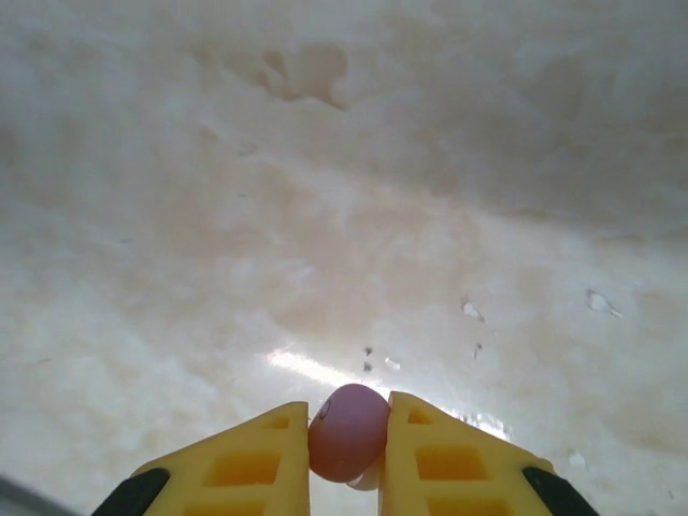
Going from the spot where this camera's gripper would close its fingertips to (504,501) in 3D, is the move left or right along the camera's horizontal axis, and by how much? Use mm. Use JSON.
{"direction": "right", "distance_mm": 21}

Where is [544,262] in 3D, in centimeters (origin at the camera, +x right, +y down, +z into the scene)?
(8.5, 0.0, 17.8)

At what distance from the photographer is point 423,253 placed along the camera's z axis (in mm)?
189

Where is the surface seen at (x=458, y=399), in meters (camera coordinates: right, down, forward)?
(0.053, 0.063, 0.195)

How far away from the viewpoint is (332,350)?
20.6 centimetres

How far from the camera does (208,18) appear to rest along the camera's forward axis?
195 mm

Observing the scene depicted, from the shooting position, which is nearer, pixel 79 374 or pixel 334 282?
pixel 334 282

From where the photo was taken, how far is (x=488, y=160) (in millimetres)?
177

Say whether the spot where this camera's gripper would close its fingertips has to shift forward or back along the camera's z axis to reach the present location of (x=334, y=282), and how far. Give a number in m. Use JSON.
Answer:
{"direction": "forward", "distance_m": 0.107}

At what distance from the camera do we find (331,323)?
8.01 inches

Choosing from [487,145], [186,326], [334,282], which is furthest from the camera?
[186,326]

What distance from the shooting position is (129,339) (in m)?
0.231

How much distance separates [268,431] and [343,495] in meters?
0.167

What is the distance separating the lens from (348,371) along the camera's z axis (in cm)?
20.5

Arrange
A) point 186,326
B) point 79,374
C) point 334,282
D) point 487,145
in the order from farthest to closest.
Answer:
point 79,374 > point 186,326 > point 334,282 > point 487,145

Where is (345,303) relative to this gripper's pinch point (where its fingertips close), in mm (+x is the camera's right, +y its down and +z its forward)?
(0, -16, 107)

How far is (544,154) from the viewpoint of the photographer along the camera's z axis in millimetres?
172

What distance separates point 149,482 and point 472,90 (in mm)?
174

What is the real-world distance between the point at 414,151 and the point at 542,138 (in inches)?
2.04

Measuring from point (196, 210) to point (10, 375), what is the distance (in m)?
0.167

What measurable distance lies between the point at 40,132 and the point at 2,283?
0.092 meters

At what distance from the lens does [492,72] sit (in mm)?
172

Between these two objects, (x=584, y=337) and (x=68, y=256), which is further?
(x=68, y=256)

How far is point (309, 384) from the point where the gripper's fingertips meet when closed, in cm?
12.2

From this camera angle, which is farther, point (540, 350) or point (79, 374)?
point (79, 374)

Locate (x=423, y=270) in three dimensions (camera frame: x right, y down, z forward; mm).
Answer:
(35, 3, 190)

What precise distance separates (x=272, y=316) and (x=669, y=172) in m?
0.180
